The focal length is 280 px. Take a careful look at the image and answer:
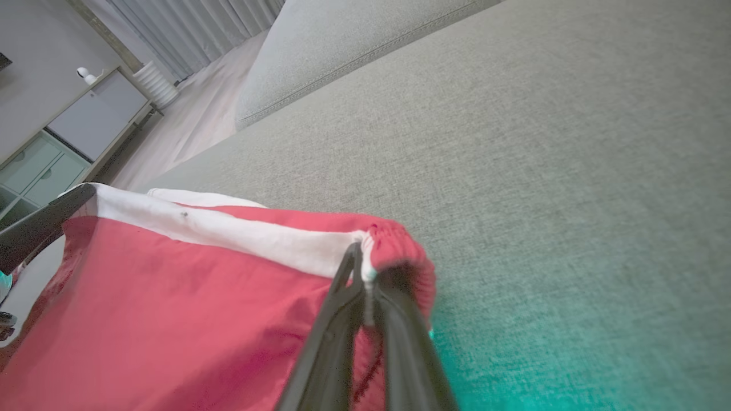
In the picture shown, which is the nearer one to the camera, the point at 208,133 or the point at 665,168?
the point at 665,168

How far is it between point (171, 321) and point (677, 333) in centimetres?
19.7

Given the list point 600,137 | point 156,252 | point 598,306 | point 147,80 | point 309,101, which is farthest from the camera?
point 147,80

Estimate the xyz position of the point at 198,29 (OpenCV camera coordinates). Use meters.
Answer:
(-1.841, -2.186, 2.998)

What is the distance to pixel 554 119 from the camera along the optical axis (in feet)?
0.436

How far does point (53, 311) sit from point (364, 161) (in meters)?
0.245

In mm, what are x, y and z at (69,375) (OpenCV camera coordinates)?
(-162, 80, 144)

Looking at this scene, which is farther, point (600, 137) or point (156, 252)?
point (156, 252)

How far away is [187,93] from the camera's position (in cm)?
275.2

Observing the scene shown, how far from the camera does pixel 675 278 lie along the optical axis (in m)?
0.082

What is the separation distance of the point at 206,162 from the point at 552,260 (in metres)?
0.314

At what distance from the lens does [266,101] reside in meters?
0.472

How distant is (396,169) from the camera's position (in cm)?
15.5

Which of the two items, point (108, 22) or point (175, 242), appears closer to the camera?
point (175, 242)

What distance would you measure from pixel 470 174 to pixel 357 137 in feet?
0.280

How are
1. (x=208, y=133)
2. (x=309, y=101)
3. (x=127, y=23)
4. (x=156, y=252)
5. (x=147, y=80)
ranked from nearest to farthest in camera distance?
(x=156, y=252)
(x=309, y=101)
(x=208, y=133)
(x=147, y=80)
(x=127, y=23)

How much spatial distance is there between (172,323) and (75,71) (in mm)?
3417

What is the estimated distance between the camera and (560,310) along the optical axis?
0.293 ft

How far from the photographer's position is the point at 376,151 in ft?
0.562

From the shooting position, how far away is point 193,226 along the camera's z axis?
16.8 centimetres

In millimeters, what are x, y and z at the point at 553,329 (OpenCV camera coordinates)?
(59, 32, 87)

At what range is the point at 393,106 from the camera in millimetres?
196
